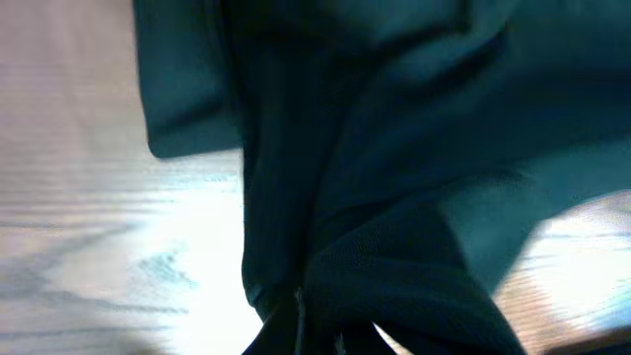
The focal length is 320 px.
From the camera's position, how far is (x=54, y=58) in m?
0.204

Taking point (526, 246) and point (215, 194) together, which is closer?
point (215, 194)

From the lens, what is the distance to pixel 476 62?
24.7 centimetres

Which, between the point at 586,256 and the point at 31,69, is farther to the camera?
the point at 586,256

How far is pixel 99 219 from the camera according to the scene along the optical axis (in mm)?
226

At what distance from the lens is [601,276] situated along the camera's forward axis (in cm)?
35.2

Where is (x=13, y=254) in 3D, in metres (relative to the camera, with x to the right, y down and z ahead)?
(-0.208, 0.053, 0.217)

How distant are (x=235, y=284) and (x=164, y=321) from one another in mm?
61

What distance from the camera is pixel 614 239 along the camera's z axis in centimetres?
34.7

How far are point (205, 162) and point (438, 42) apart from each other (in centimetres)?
19.6

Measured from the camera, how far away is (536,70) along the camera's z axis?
25.4 centimetres

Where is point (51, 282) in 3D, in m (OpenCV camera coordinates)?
(-0.190, 0.074, 0.225)

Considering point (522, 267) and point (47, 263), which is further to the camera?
point (522, 267)

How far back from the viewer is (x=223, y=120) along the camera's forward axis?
23.1 centimetres

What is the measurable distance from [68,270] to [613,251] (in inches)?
20.46

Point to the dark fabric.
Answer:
[395, 197]

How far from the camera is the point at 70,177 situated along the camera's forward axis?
217mm

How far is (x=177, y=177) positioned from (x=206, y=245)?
0.056 meters
